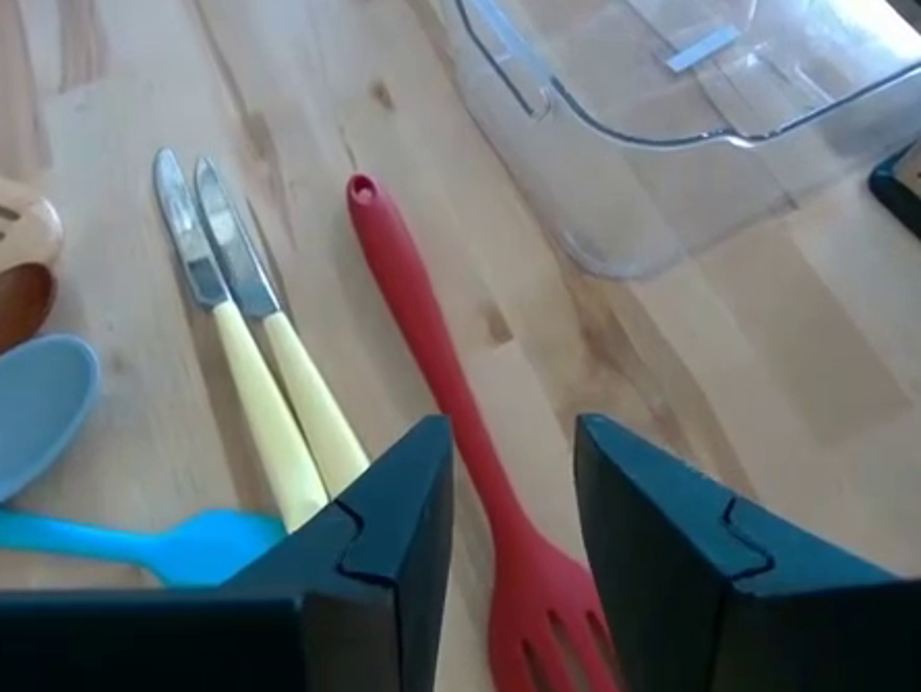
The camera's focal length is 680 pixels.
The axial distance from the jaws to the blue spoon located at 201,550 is 11.7 centimeters.
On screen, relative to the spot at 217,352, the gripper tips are lower.
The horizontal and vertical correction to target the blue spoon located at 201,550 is 11.2 centimeters to the left and 11.3 centimeters down.
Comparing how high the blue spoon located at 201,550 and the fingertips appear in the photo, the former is lower.
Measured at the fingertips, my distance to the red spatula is 14.9 centimeters.
